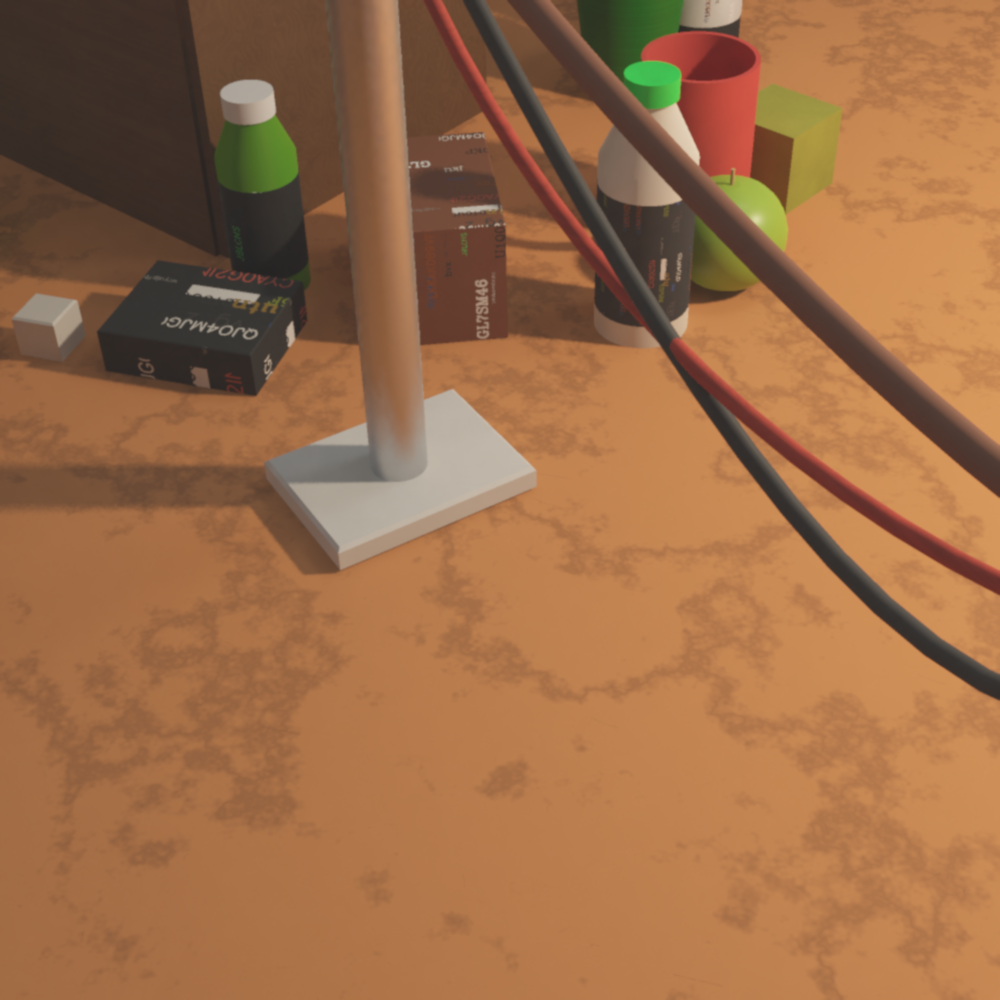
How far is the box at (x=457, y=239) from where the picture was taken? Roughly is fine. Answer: Approximately 0.86 meters
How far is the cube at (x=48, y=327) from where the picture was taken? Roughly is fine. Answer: Approximately 0.88 meters
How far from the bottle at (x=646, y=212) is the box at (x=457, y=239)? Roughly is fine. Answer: Approximately 0.11 meters
